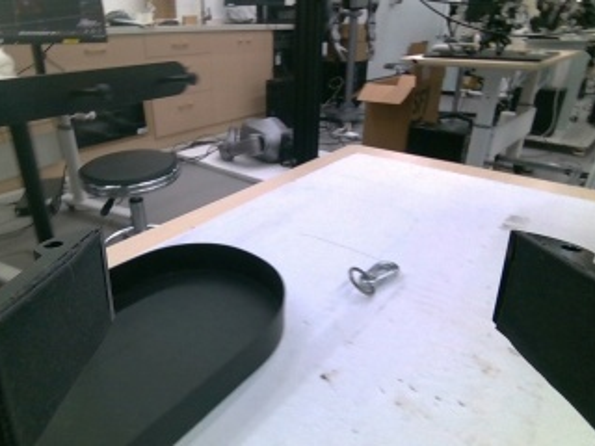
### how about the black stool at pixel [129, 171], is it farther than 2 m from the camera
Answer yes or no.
No.

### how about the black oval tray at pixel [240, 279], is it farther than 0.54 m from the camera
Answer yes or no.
No.

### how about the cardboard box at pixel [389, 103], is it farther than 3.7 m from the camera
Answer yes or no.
No.

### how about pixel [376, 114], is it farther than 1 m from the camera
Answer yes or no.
Yes.

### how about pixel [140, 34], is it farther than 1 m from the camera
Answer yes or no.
Yes.

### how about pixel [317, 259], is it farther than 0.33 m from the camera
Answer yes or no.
Yes.

